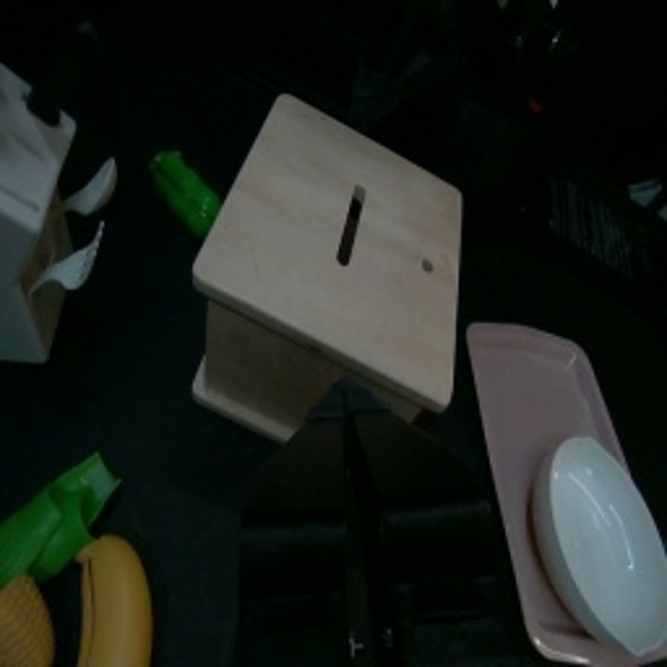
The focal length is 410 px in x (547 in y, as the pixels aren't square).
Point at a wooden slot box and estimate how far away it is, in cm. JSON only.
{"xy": [326, 248], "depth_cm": 24.8}
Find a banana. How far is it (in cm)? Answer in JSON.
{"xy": [108, 608], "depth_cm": 21.0}
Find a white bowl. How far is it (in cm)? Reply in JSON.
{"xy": [605, 530], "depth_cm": 31.9}
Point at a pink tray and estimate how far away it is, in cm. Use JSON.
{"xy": [519, 498], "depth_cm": 32.8}
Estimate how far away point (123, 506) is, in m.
0.257
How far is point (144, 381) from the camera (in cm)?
29.5
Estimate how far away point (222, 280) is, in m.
0.217
